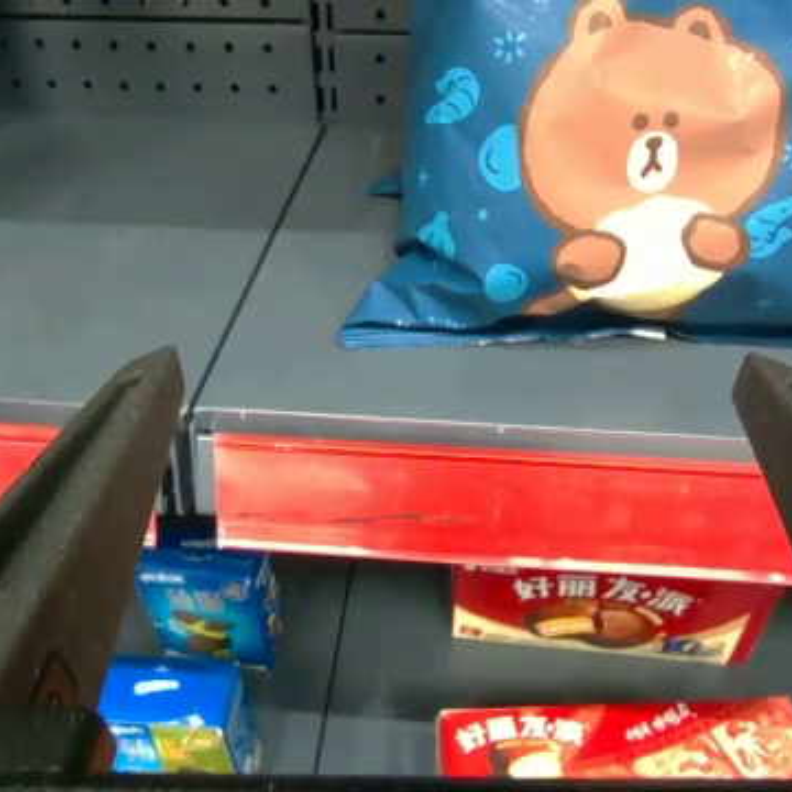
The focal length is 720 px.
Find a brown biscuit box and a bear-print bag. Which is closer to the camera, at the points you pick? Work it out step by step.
Brown biscuit box: at (628, 614), depth: about 62.0 cm
Bear-print bag: at (632, 166), depth: about 24.6 cm
Comparison: 24.6 < 62.0
Closer to the camera: bear-print bag
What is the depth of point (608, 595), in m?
0.611
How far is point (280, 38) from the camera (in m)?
0.448
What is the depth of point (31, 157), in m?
0.425
